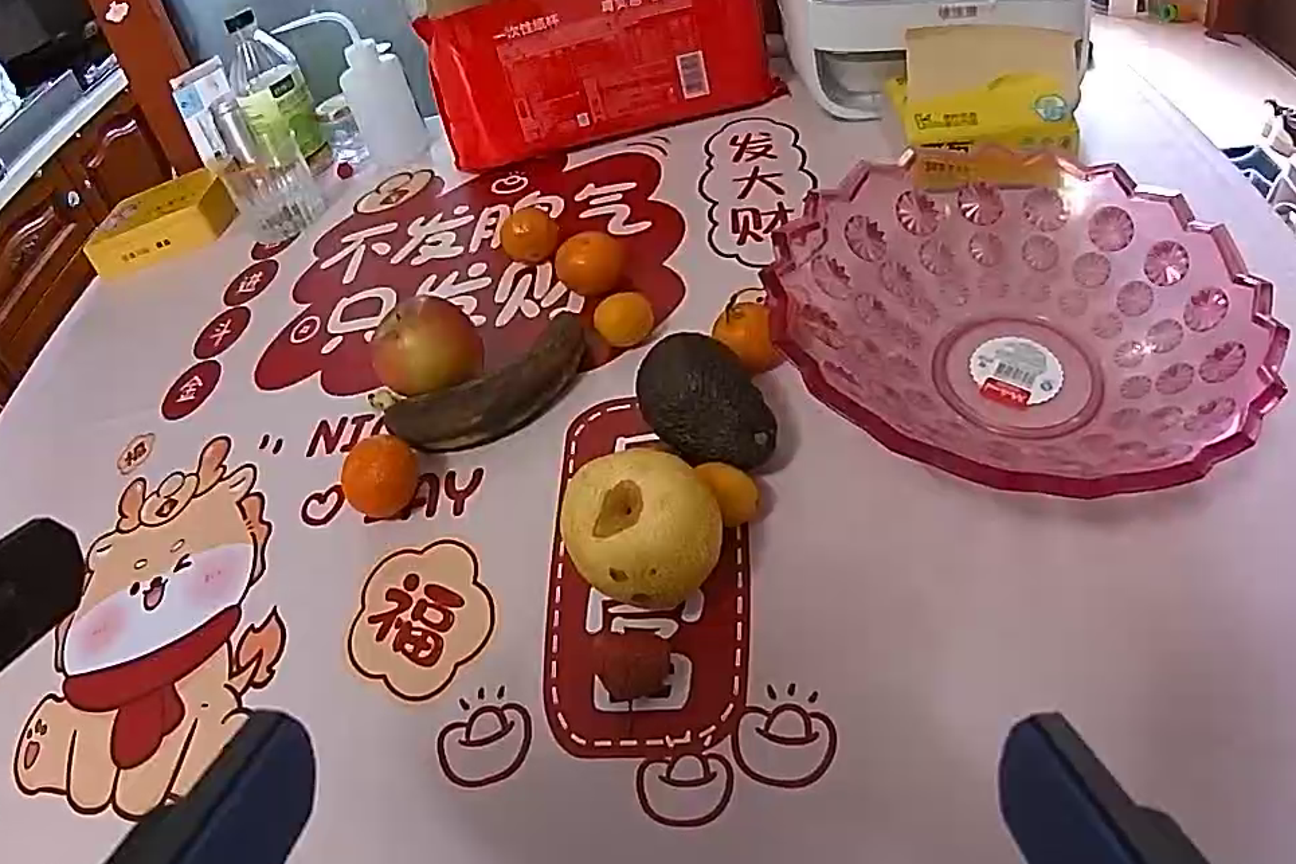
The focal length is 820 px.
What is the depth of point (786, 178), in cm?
59.5
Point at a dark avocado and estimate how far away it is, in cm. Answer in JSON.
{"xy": [703, 399], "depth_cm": 39.6}
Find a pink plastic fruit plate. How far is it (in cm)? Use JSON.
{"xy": [1075, 339], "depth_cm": 43.0}
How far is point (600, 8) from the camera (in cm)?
58.8
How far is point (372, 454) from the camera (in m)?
0.43
